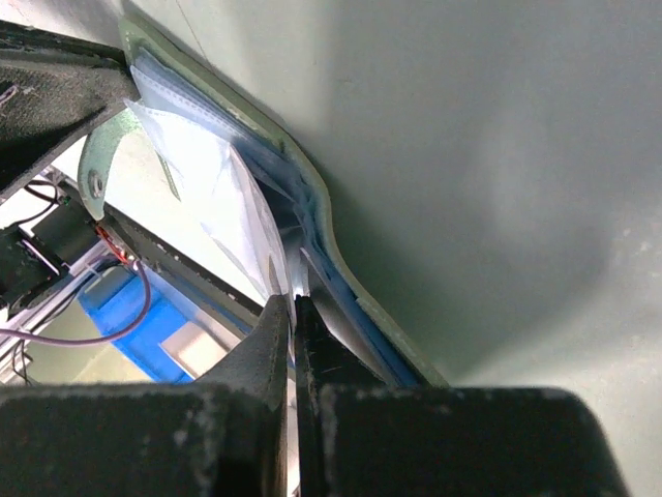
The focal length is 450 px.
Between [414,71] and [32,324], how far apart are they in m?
0.93

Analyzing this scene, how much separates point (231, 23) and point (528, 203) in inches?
2.63

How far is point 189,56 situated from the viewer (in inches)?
4.33

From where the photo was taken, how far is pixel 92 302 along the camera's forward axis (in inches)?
31.99

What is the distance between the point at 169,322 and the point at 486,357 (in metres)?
0.68

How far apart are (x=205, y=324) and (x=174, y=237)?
0.36 metres

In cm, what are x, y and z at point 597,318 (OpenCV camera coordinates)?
(4.8, 1.3, 8.4)

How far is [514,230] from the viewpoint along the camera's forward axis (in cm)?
8.1

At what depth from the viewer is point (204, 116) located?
0.388 feet

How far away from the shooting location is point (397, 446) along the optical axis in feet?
0.10

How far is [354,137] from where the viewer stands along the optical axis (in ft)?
0.30

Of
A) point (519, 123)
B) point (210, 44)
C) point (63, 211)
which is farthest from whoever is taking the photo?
point (63, 211)

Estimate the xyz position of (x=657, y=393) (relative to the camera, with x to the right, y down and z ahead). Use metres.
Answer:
(0.061, 0.027, 0.088)

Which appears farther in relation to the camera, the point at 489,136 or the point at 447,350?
the point at 447,350

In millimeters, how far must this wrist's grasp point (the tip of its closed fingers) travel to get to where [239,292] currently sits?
153

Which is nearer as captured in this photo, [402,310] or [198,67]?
[198,67]

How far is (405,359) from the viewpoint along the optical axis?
0.12 m

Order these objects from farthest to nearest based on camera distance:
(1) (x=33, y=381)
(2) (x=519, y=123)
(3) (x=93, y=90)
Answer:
(1) (x=33, y=381), (3) (x=93, y=90), (2) (x=519, y=123)

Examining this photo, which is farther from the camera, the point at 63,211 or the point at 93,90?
the point at 63,211

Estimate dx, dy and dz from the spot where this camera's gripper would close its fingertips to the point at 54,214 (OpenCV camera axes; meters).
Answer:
(-0.310, -0.057, 0.343)

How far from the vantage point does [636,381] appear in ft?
0.29

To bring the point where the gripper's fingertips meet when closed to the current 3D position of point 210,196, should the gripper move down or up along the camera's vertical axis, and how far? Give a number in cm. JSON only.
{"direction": "up", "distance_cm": 3.7}

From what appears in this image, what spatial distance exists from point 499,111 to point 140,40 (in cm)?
9.8

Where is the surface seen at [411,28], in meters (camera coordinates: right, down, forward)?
(0.011, -0.031, 0.064)

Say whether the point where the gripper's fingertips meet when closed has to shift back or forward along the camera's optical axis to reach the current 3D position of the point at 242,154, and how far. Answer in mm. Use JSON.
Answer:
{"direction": "back", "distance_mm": 27}

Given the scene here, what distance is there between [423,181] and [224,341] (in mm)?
572

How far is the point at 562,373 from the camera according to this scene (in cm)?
10.4
